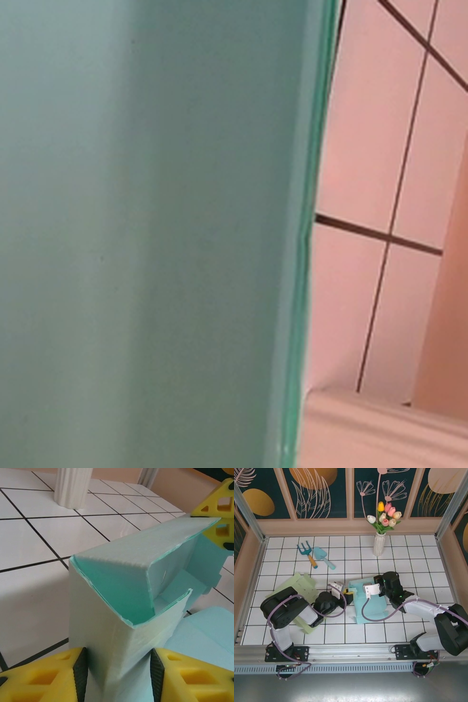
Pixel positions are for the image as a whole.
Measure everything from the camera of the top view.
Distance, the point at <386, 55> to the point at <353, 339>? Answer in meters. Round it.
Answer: 0.14
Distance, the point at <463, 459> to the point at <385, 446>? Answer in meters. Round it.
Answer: 0.03
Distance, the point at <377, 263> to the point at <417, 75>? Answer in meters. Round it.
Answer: 0.10
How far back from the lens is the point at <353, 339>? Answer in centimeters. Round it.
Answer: 38
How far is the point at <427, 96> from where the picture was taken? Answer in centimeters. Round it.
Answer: 41
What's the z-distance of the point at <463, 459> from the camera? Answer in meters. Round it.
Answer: 0.29
